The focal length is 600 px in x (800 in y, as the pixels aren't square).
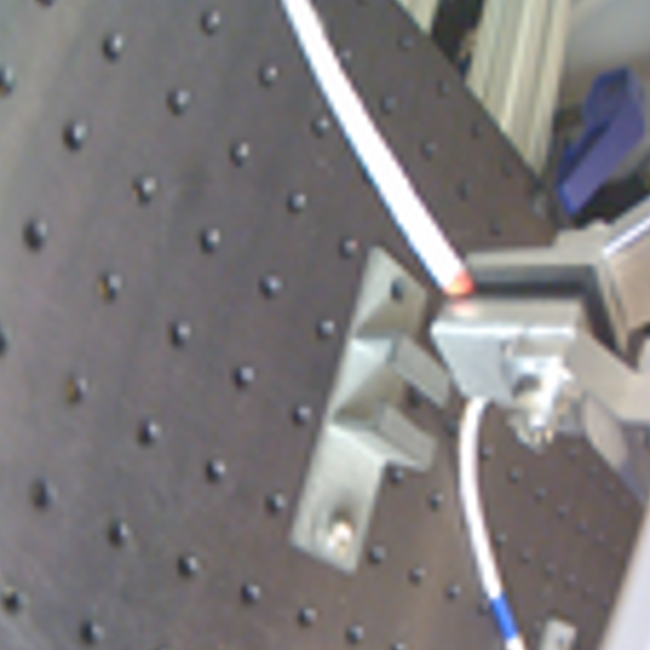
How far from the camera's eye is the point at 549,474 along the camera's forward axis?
29.7 centimetres

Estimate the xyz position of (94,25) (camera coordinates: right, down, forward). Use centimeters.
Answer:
(-6.9, -6.7, 16.5)

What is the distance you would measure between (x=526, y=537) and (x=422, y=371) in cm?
12.6

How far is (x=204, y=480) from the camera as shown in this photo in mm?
186

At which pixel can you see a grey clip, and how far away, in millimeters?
(371,445), 213 millimeters

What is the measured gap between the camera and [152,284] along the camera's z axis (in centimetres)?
17.7

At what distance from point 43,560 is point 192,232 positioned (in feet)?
0.28

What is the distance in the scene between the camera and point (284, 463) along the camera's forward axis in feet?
0.67

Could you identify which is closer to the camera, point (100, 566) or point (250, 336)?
point (100, 566)

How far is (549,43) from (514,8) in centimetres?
2.6

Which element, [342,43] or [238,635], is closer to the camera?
[238,635]

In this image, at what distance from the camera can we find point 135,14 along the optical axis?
0.17m

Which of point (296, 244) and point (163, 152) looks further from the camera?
point (296, 244)

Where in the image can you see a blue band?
(509, 624)

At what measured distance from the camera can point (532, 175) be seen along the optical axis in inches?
11.42

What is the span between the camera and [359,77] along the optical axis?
0.23m

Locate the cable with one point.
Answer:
(359, 129)

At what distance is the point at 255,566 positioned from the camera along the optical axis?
19.6 cm

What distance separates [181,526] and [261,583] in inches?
1.34

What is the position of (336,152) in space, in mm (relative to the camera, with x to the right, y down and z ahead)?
(4, -47, 218)
